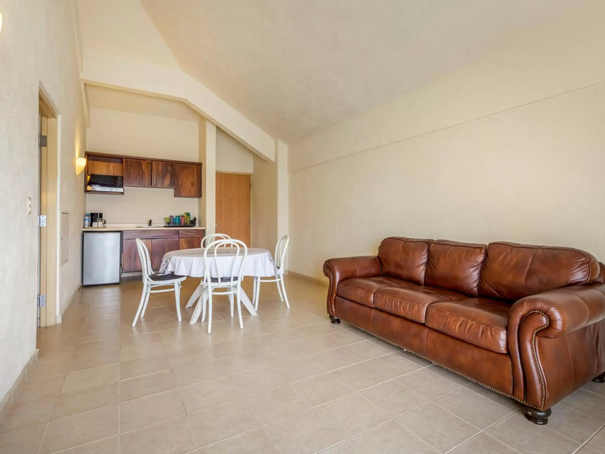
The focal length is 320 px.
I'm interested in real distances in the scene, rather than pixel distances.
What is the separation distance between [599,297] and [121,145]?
7.14m

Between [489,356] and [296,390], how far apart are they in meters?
1.20

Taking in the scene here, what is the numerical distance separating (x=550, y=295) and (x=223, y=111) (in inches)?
218

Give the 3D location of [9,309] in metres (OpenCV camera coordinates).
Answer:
(-1.66, 0.47, 1.84)

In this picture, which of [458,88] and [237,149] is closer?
[458,88]

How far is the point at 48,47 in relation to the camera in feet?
8.84

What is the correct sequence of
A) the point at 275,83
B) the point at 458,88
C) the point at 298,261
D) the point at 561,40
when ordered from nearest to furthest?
the point at 561,40, the point at 458,88, the point at 275,83, the point at 298,261

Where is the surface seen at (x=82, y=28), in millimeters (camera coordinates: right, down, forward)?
(-3090, -2777, 4549)

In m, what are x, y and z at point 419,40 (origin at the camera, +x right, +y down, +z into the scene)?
(1.11, -1.77, 3.07)

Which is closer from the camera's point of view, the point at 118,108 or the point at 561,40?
the point at 561,40

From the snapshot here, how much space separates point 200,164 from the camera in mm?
6648

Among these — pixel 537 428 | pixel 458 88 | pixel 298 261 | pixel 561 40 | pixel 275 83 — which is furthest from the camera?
pixel 298 261

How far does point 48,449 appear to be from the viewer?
59.3 inches

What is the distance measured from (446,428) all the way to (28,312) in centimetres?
272

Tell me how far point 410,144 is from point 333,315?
2140mm

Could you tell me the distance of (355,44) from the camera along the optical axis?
11.2 ft

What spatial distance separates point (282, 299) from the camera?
431 cm

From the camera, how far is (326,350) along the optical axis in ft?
8.92

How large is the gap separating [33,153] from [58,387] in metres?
1.60

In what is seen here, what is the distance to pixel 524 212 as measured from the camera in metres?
2.75

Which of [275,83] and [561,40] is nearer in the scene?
[561,40]

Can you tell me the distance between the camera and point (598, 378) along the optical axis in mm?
2240

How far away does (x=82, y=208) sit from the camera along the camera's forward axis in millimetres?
5287
